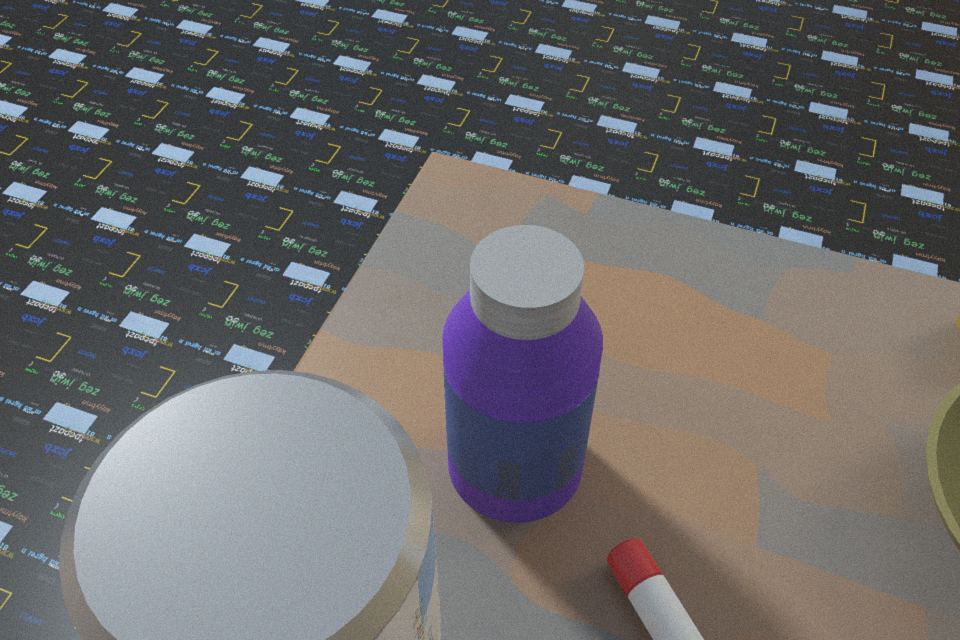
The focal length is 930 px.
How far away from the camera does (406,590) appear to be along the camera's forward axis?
0.583 feet

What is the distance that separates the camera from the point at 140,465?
0.191 metres

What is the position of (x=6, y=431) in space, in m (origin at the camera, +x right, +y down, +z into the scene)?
(-0.594, 0.140, 1.166)

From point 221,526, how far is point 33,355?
1.194m

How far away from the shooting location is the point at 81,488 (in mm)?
191

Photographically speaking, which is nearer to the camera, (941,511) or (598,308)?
(941,511)

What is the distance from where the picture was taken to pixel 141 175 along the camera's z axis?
4.850 ft

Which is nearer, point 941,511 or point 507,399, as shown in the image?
point 507,399

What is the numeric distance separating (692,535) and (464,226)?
0.162 metres

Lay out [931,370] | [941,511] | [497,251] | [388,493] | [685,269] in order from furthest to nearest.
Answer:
[685,269], [931,370], [941,511], [497,251], [388,493]

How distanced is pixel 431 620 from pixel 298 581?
0.044 meters

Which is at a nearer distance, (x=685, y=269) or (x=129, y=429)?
(x=129, y=429)

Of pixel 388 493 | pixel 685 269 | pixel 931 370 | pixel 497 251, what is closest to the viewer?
pixel 388 493

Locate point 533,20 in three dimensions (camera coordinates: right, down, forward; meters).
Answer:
(0.102, -0.569, 1.766)

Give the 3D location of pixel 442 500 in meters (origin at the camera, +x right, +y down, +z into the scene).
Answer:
(-0.013, 0.060, 0.310)

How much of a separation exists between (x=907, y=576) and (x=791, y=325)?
104 millimetres

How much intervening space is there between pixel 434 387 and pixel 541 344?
10.1 centimetres

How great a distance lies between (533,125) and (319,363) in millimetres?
1271

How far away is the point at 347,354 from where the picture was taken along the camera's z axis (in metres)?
0.350

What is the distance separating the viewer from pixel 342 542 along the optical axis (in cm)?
18.0

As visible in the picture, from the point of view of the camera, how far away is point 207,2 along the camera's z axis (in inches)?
71.05

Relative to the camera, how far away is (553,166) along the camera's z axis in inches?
58.83

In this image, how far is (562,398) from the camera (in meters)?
0.255
